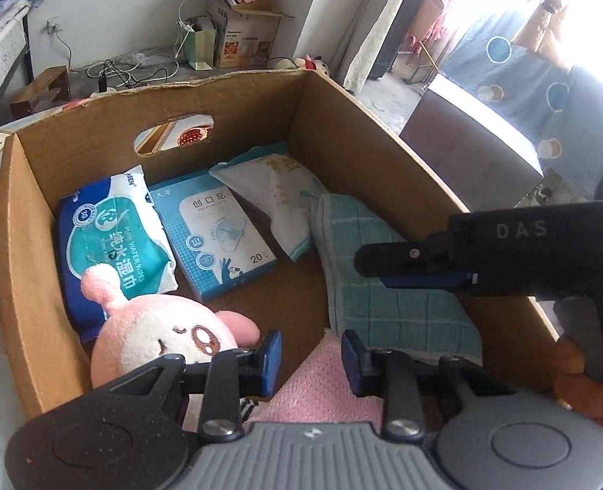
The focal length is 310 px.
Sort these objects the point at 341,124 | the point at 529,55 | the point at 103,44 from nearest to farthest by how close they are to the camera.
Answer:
the point at 341,124 → the point at 103,44 → the point at 529,55

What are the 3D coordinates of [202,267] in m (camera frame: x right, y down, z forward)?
(-0.077, 0.016, 0.233)

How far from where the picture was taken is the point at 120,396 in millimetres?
63

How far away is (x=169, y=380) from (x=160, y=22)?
1930mm

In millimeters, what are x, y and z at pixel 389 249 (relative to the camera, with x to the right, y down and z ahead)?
(42, 2, 144)

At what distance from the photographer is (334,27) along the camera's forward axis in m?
1.300

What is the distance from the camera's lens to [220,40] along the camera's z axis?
1324 millimetres

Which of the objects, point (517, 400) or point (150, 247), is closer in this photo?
point (517, 400)

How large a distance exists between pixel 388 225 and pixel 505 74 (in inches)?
86.86

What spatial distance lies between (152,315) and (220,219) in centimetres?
12.8

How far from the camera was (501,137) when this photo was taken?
3.072ft

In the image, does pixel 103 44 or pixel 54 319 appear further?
pixel 103 44

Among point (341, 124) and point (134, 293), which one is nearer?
point (134, 293)

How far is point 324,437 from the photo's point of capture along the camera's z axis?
5.5cm

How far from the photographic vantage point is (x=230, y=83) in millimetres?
251

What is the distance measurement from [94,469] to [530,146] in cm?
154.0

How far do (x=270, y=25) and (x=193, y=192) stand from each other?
60.42 inches

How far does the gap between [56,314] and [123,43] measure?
1.849m

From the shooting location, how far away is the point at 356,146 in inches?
11.04

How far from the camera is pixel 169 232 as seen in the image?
0.788 ft

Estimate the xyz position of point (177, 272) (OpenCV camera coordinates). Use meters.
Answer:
(-0.098, 0.020, 0.232)

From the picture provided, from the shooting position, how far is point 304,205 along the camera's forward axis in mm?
284

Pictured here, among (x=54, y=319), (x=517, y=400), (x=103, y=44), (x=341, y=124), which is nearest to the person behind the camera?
(x=517, y=400)
